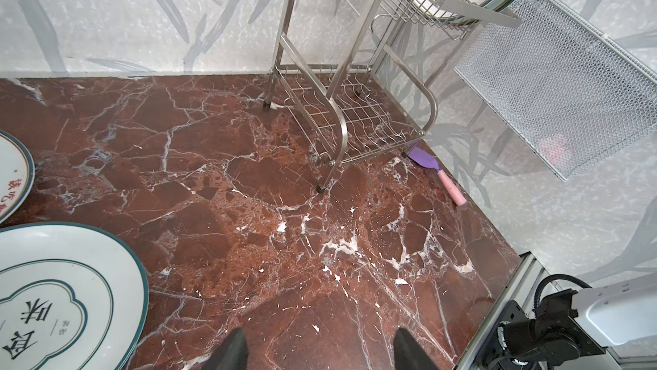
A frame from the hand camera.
Would you need to slide right to line up with the ringed white plate at pixel (63, 291)? Return a boolean.
Answer: False
How far is the ringed white plate at pixel (63, 291) from where the picture was taken? (in cm) Leave out the unit.
Answer: 27.2
